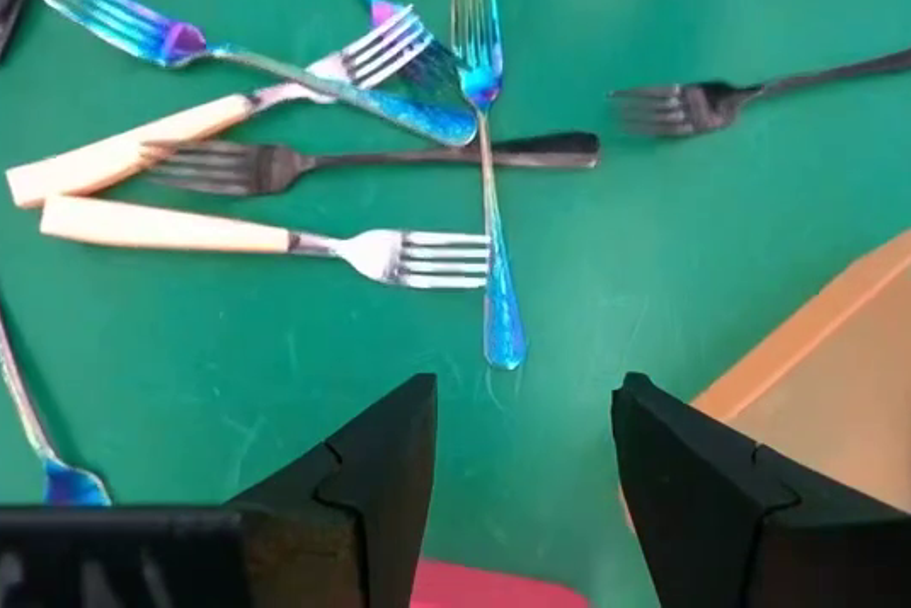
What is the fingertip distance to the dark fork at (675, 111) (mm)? 211 millimetres
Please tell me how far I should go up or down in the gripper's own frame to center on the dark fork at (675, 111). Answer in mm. 49 millimetres up
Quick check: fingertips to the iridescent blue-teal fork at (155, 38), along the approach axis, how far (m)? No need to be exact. 0.20 metres
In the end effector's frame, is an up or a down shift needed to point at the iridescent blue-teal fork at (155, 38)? up
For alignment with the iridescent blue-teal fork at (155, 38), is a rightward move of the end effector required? no
